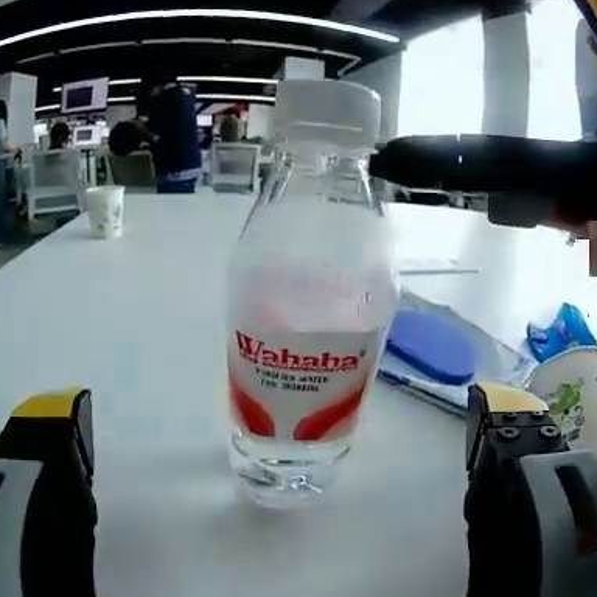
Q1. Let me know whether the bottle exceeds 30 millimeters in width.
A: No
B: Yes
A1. B

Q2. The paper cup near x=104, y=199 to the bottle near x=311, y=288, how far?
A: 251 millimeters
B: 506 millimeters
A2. B

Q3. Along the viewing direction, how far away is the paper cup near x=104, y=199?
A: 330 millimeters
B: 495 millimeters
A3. B

